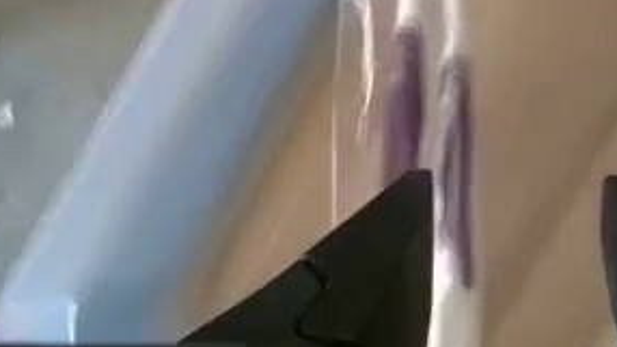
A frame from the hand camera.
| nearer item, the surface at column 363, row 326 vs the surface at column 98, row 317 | the surface at column 363, row 326 |
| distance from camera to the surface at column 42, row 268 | 189 millimeters |
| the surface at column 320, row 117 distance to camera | 204 millimeters |
